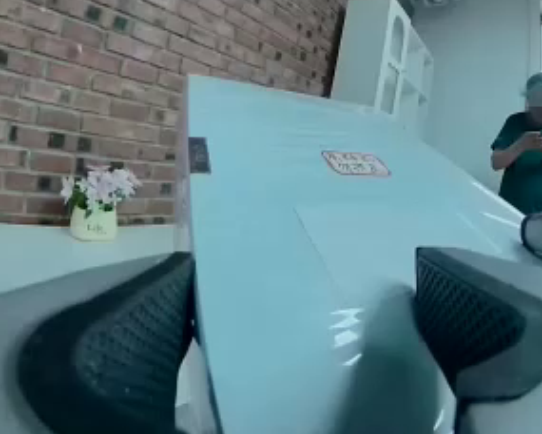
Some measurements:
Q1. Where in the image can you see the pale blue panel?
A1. (316,208)

